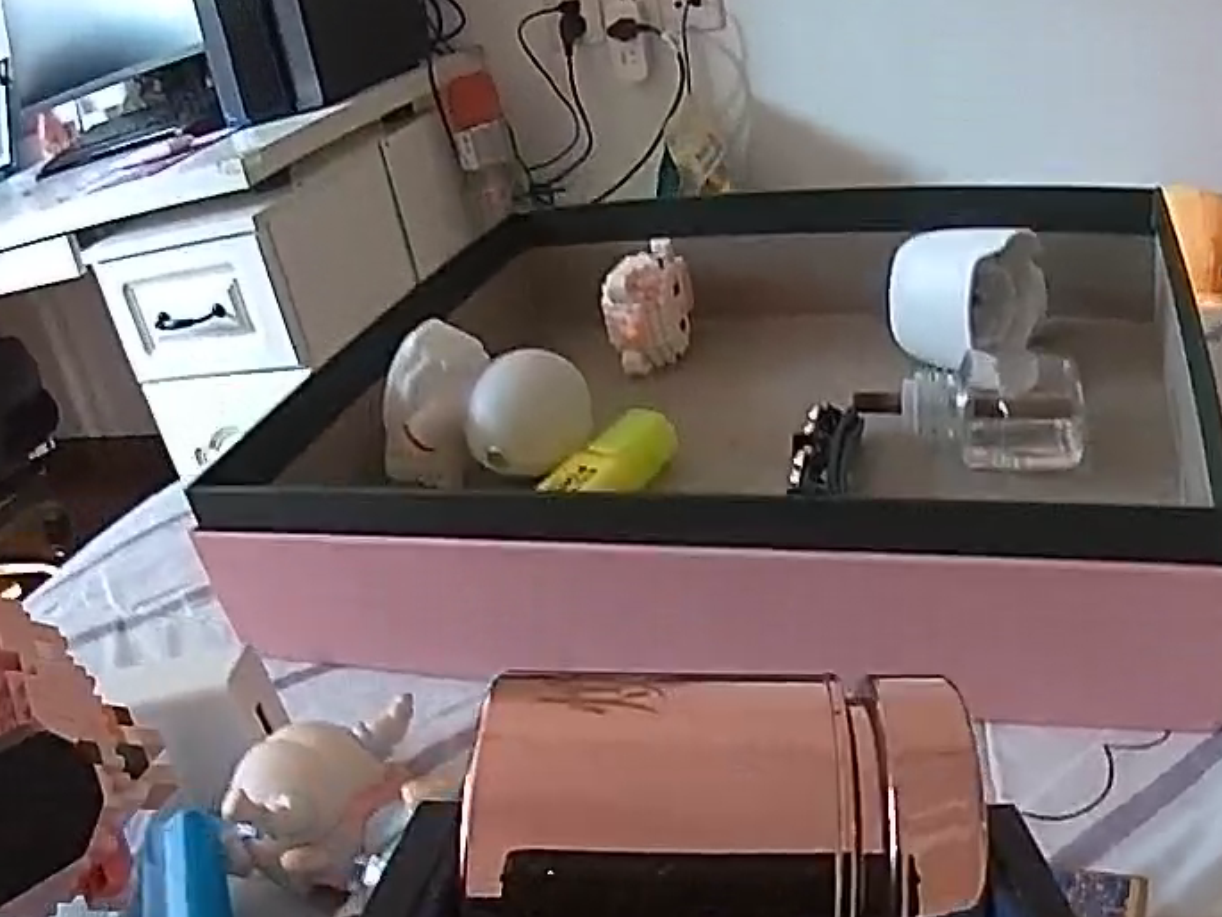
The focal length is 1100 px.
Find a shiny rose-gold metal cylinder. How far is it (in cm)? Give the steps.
Position in the image: (694, 866)
Edges: (462, 868), (985, 873)
Size in pixels = √((985 - 462)² + (873 - 868)²) = 523 px
Physical size ≈ 4.9 cm
Distance from the camera = focal length × physical size / size in pixels = 1100 × 4.9 / 523 = 10.3 cm
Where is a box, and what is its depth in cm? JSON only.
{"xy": [1071, 600], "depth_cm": 22.9}
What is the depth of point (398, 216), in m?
1.331
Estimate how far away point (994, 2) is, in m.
1.243
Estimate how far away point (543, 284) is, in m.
0.480
